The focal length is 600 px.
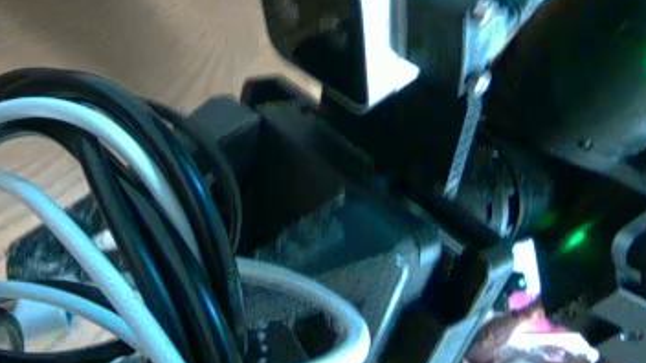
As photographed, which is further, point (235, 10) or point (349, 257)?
point (235, 10)

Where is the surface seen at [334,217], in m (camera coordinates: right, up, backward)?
(0.002, -0.008, -0.147)

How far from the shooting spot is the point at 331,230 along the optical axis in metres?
0.145

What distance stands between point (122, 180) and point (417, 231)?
8.5cm

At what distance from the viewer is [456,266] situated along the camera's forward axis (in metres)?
0.154

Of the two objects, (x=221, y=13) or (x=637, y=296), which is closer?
(x=637, y=296)

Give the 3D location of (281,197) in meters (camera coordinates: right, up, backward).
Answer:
(-0.013, -0.004, -0.174)

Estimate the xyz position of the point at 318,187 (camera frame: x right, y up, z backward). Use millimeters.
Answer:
(-2, -2, -163)

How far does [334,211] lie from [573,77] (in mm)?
92

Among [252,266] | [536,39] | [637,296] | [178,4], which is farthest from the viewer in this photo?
[178,4]

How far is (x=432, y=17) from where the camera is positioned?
13.1 centimetres

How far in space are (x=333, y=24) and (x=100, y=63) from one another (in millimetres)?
320

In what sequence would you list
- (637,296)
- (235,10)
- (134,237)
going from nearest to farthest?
(134,237), (637,296), (235,10)

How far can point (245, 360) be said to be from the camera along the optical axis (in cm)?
8.1

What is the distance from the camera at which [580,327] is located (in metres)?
0.236

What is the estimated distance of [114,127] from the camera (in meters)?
0.079

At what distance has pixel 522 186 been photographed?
0.219 m

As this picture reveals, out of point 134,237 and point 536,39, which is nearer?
point 134,237

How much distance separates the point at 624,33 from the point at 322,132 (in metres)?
0.089

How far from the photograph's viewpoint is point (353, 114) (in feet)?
0.585

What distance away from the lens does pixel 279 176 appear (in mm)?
174

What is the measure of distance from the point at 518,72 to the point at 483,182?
0.122 feet

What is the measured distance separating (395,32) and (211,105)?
0.068 m
